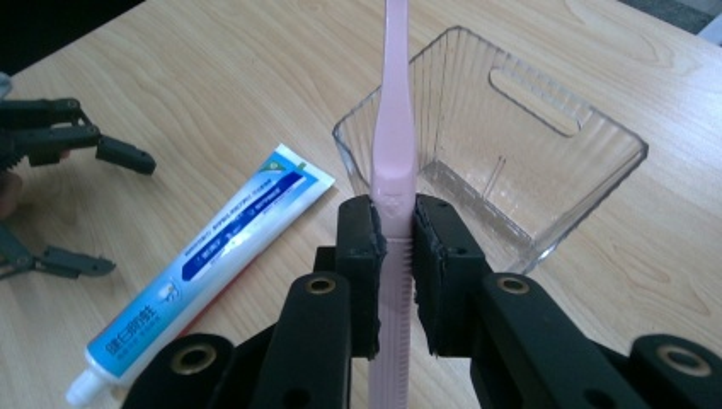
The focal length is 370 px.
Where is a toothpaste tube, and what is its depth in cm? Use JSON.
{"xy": [286, 184], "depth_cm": 27.8}
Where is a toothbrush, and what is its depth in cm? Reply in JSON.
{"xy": [394, 137], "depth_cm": 9.2}
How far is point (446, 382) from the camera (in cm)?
22.3
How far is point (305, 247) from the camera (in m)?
0.27
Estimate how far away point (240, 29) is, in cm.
38.9
